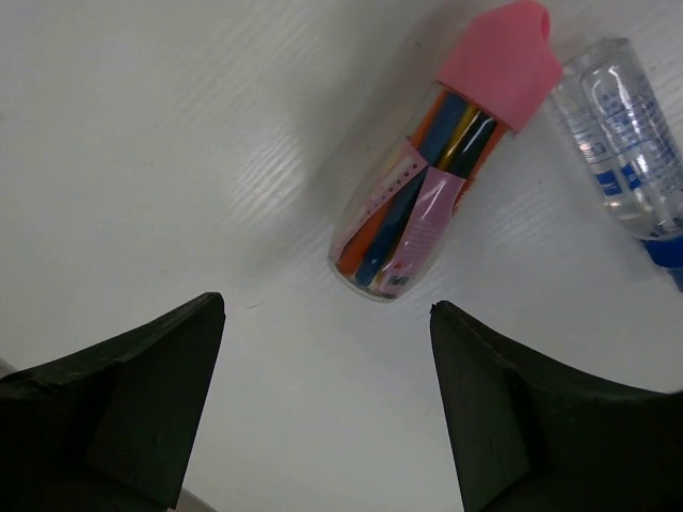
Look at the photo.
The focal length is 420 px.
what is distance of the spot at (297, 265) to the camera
About 24.0 cm.

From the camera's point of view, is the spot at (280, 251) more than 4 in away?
Yes.

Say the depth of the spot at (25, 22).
About 19.6 cm.

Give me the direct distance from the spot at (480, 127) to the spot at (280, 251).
About 12.5 cm.

